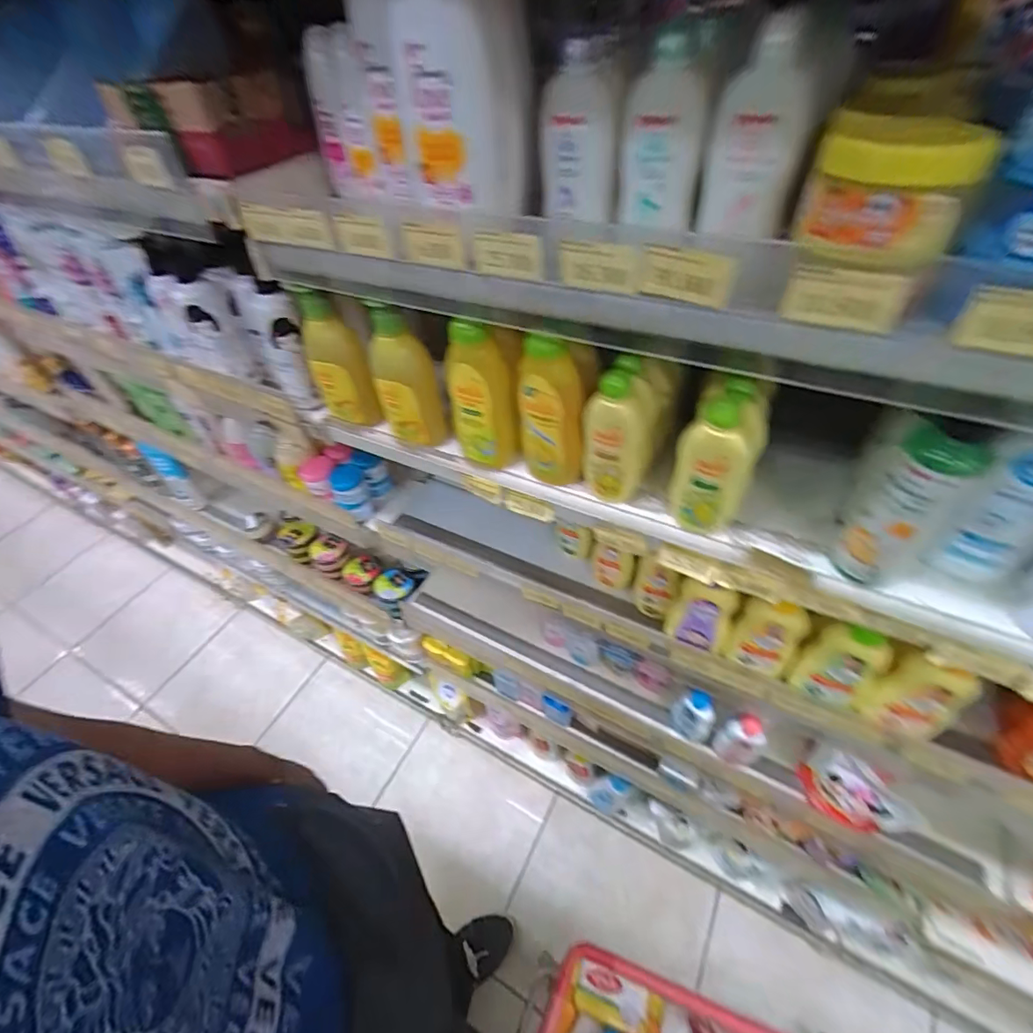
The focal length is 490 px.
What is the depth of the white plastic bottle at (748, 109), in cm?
31.1
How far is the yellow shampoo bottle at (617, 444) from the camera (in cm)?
44.1
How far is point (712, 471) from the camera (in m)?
0.387
